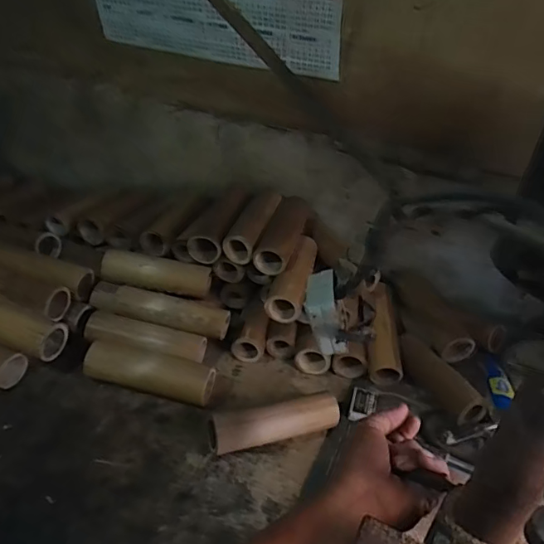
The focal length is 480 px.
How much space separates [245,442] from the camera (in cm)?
63.3

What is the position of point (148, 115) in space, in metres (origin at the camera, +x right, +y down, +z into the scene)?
(-0.249, -0.314, 0.961)

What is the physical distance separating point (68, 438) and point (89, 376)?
9.6 cm

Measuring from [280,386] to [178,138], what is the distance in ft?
1.70

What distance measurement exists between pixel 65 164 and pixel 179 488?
76.4 centimetres

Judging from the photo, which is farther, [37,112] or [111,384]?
[37,112]

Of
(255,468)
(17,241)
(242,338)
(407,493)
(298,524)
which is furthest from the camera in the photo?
(17,241)

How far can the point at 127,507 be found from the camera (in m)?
0.56

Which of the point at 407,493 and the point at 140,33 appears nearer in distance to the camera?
the point at 407,493

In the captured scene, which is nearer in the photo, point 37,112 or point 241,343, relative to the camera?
point 241,343

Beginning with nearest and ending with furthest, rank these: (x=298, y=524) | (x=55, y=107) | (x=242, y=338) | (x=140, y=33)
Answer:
1. (x=298, y=524)
2. (x=242, y=338)
3. (x=140, y=33)
4. (x=55, y=107)

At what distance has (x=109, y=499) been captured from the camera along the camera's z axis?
56.6 centimetres

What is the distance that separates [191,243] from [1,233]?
1.371 ft

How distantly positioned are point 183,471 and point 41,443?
18.6 cm

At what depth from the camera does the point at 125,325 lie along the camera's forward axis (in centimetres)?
69.9

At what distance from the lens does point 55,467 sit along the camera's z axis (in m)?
0.58

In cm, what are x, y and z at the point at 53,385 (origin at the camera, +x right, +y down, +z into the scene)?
(-31.9, 16.5, 69.5)

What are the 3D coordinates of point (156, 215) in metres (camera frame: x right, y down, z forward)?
(-0.213, -0.105, 0.881)

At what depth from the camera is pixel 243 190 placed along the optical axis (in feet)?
2.94

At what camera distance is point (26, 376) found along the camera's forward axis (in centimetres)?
69.4

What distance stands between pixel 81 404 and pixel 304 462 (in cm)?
32.0

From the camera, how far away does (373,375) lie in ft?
2.51

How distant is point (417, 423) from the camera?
49.3 cm
